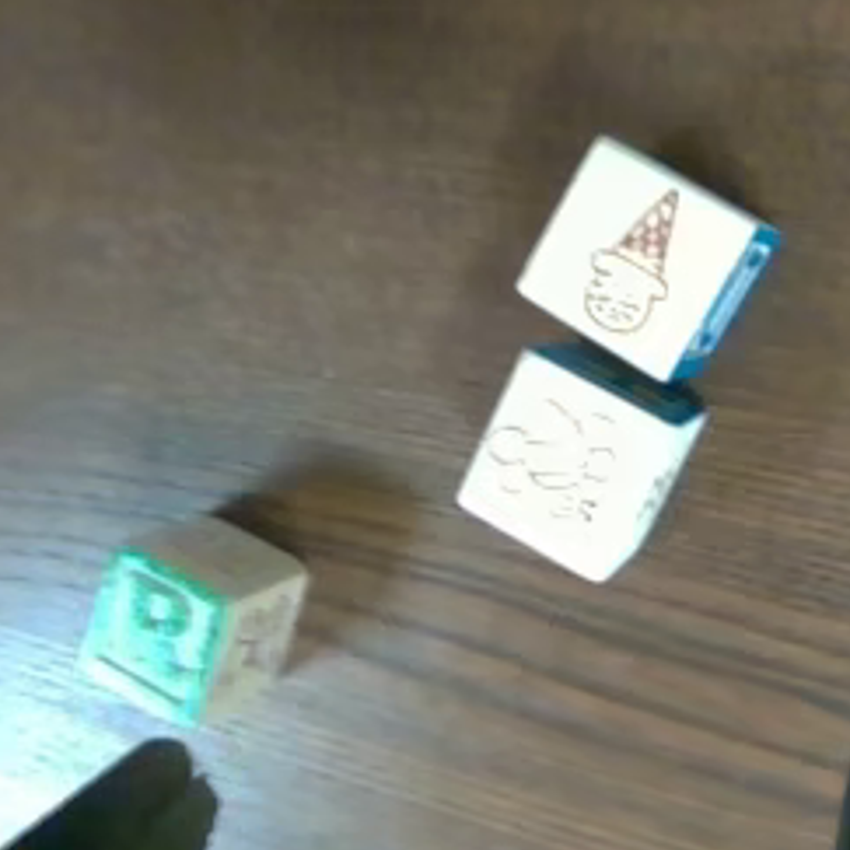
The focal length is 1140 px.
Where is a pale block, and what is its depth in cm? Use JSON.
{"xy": [648, 257], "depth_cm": 18.5}
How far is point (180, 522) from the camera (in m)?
0.245
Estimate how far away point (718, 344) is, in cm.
21.3
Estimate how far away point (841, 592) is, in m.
0.208
